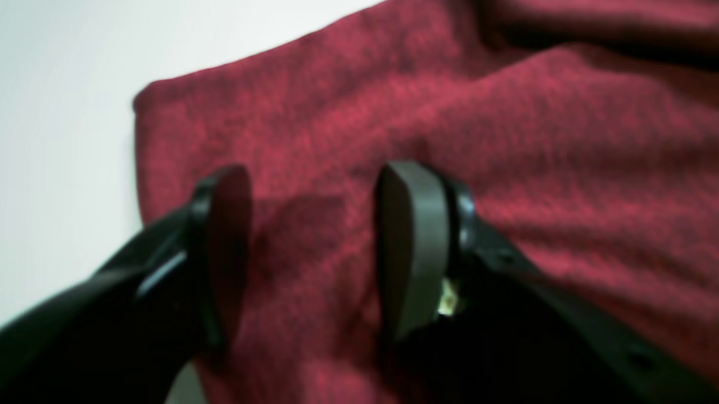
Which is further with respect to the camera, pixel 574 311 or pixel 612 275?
pixel 612 275

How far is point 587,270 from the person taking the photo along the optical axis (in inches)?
4.13

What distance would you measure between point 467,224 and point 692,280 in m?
0.06

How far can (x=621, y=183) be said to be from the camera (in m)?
0.11

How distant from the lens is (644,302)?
102 millimetres

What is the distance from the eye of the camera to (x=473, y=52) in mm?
129

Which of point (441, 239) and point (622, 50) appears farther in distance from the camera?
point (622, 50)

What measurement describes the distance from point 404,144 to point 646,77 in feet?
0.21

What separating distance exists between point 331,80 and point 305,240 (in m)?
0.05

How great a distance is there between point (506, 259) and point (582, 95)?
2.36 inches

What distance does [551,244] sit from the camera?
108mm

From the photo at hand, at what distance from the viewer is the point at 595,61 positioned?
120 millimetres

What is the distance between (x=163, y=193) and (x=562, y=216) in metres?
0.11

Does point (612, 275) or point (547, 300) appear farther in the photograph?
point (612, 275)

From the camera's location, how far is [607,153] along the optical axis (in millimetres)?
112

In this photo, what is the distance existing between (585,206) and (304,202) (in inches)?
2.82

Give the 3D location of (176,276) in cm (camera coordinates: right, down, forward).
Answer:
(-3.5, 1.4, 7.8)

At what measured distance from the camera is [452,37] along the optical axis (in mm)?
129

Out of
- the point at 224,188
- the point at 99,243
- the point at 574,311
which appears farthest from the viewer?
the point at 99,243

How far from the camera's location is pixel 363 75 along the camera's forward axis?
127mm

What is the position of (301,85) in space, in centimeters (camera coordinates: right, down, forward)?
(-1.8, -3.5, 12.7)

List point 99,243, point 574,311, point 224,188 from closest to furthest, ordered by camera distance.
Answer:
point 574,311 < point 224,188 < point 99,243

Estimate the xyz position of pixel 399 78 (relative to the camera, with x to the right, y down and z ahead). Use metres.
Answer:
(0.011, -0.036, 0.127)
